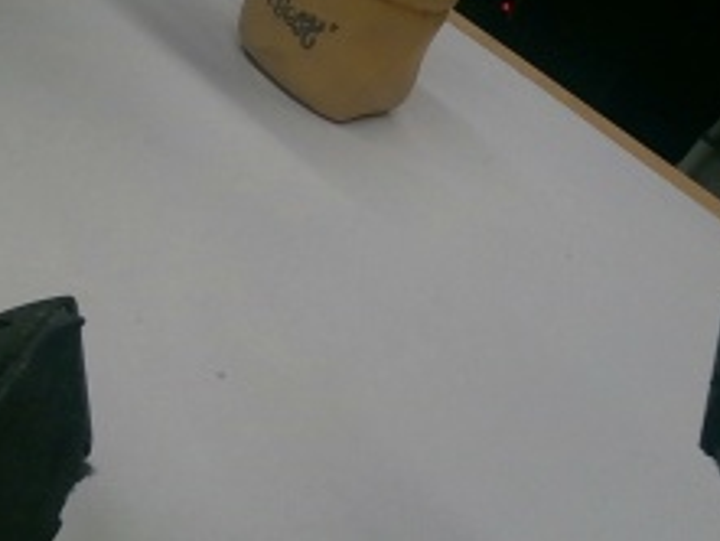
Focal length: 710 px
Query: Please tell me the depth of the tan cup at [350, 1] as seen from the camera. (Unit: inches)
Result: 11.1 inches
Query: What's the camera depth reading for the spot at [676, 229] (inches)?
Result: 15.2 inches
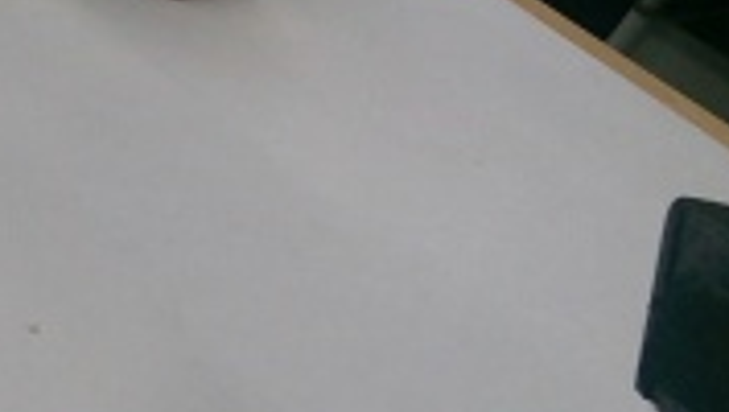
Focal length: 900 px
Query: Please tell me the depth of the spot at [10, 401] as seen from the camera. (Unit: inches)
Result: 6.1 inches
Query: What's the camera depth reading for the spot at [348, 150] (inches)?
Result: 11.0 inches
